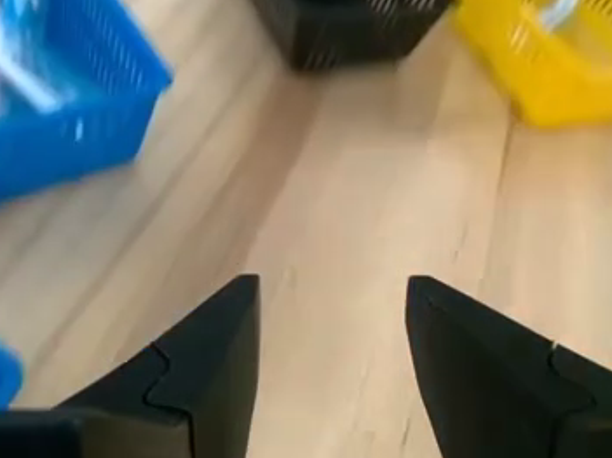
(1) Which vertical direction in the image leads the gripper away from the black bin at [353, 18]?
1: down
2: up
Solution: 1
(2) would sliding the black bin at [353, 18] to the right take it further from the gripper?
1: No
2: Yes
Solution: 2
